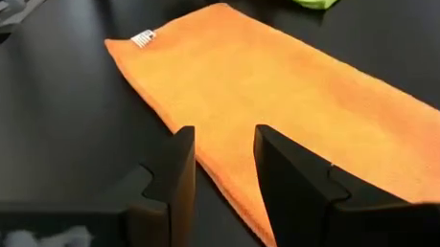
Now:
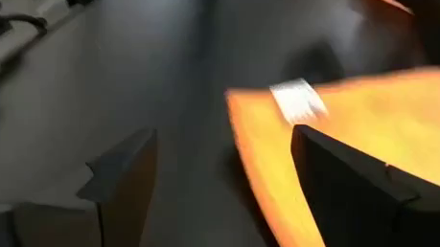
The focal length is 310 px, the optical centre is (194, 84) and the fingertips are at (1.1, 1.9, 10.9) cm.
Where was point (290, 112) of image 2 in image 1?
[142, 44]
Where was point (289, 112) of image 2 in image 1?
[141, 44]
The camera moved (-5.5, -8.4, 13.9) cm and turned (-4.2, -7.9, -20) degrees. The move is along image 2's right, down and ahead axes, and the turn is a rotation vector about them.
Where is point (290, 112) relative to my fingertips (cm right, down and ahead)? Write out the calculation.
Match in image 1: (142, 44)
Lens distortion: small
With the camera's turn undone = (142, 44) rotated by (4.2, 7.9, 20) degrees = (205, 13)
Parallax in y = 13 − 112 = -99 px
Pixels from centre = 13 − 84 = -71 px
Depth = (focal length × move down − pixels from centre × move ahead) ÷ parallax = (310 × (-8.4) − (-71) × 13.9) ÷ (-99) = (-2604 − (-986.9)) ÷ (-99) = -1617.1 ÷ (-99) = 16.3 cm
Right of the camera = (x − centre x) × depth ÷ focal length = (290 − 194) × 16.3 ÷ 310 = 5.0 cm
Down from the camera = (y − centre y) × depth ÷ focal length = (112 − 84) × 16.3 ÷ 310 = 1.5 cm
From the fingertips = (right, down, depth) − fingertips = (5.0, 1.5, 16.3) − (1.1, 1.9, 10.9) = (3.9, -0.4, 5.4) cm
Between the fingers? no
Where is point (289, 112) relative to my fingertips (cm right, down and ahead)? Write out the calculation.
Match in image 1: (141, 44)
Lens distortion: small
With the camera's turn undone = (141, 44) rotated by (4.2, 7.9, 20) degrees = (204, 13)
Parallax in y = 13 − 112 = -99 px
Pixels from centre = 13 − 84 = -71 px
Depth = (focal length × move down − pixels from centre × move ahead) ÷ parallax = (310 × (-8.4) − (-71) × 13.9) ÷ (-99) = (-2604 − (-986.9)) ÷ (-99) = -1617.1 ÷ (-99) = 16.3 cm
Right of the camera = (x − centre x) × depth ÷ focal length = (289 − 194) × 16.3 ÷ 310 = 5.0 cm
Down from the camera = (y − centre y) × depth ÷ focal length = (112 − 84) × 16.3 ÷ 310 = 1.5 cm
From the fingertips = (right, down, depth) − fingertips = (5.0, 1.5, 16.3) − (1.1, 1.9, 10.9) = (3.9, -0.4, 5.4) cm
Between the fingers? no
